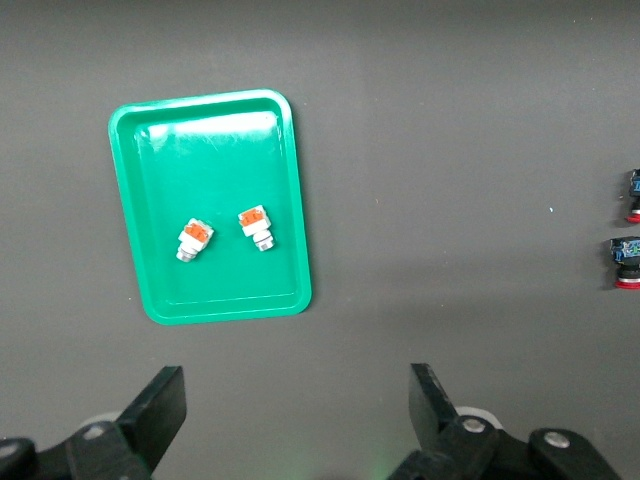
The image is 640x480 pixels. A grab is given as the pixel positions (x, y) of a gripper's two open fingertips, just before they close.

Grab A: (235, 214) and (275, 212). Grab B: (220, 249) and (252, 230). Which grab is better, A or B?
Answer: A

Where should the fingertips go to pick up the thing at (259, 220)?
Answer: [[243, 235], [278, 219]]

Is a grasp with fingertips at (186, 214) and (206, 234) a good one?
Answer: No

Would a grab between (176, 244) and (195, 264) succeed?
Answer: Yes

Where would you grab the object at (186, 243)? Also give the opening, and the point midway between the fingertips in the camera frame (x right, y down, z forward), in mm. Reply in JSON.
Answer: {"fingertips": [[180, 229], [212, 250]], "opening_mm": 59, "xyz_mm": [-196, -6, 599]}

